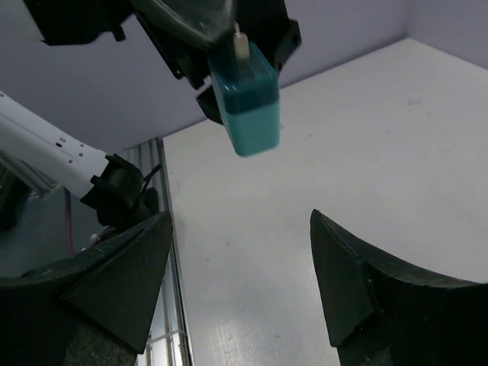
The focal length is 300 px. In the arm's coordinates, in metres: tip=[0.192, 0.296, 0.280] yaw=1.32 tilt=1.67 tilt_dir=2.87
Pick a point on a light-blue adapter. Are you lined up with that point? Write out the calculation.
Light-blue adapter: pixel (245, 79)
Spot straight below the gripper: below the image
Error right in the image: about 0.019 m
Error up in the image: about 0.034 m
Image right, in the arm's axes = (cos(yaw), sin(yaw)) = (cos(1.32), sin(1.32)) = (0.248, 0.969)
Image up, in the arm's axes = (-sin(yaw), cos(yaw)) = (-0.969, 0.248)
Move = error right * image right + error up * image up = 0.019 * (0.248, 0.969) + 0.034 * (-0.969, 0.248) = (-0.028, 0.027) m
Target = tip + move = (0.192, 0.296) + (-0.028, 0.027) = (0.164, 0.323) m
Length of the move = sqrt((-0.028)^2 + 0.027^2) = 0.039 m
Lined up (within 0.02 m)? 0.039 >= 0.02, so no
